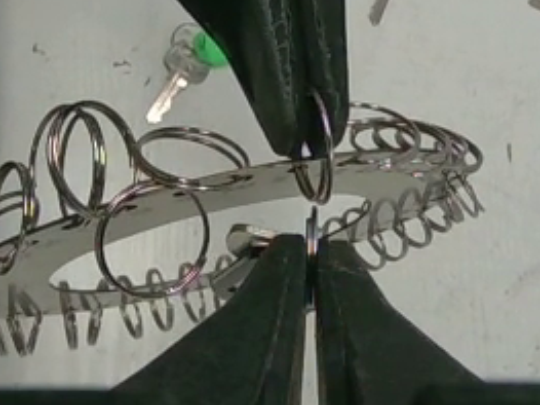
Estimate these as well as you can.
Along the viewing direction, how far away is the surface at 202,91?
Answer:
443 millimetres
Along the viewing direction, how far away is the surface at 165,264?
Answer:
408 millimetres
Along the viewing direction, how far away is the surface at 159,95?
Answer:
434 millimetres
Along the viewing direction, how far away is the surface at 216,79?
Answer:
448 millimetres
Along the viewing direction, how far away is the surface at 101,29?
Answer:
436 millimetres
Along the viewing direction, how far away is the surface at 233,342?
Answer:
95 millimetres
